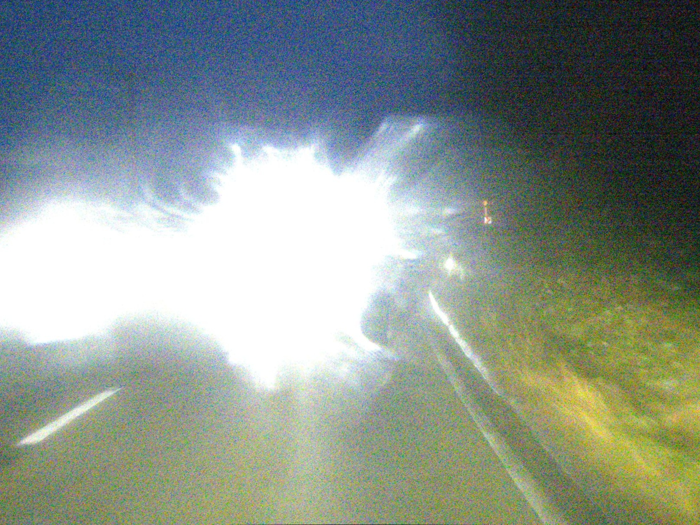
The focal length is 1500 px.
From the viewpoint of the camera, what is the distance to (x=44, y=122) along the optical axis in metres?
33.4

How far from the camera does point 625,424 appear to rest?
10.0 meters

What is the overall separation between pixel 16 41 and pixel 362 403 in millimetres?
21560

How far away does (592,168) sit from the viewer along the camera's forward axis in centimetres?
2419

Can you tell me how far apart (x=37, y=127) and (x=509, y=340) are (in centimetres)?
1763

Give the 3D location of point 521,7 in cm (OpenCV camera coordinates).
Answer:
(428, -631, 3740)

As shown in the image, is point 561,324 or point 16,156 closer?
point 561,324

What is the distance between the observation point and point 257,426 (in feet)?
39.8

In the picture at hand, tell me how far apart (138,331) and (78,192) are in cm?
340

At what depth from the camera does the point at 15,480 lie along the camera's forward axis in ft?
30.5

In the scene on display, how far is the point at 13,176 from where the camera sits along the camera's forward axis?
33330 mm

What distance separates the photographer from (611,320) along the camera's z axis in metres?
18.1

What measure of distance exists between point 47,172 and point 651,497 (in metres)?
27.1

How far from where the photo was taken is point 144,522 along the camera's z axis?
7.94 metres

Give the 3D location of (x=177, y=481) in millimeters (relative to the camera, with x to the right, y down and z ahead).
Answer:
(-1074, 1355, 9334)

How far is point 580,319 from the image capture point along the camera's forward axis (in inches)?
758

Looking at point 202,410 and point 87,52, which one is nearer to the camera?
point 202,410

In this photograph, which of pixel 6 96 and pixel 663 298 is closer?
pixel 663 298

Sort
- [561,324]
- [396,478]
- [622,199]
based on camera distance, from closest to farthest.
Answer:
[396,478] → [561,324] → [622,199]

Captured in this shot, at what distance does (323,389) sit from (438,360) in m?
3.71

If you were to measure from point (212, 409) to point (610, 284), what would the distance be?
26.9 feet

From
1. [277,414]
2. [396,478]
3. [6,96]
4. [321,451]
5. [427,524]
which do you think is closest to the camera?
[427,524]

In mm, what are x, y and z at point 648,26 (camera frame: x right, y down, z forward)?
(4034, -3175, 20260)
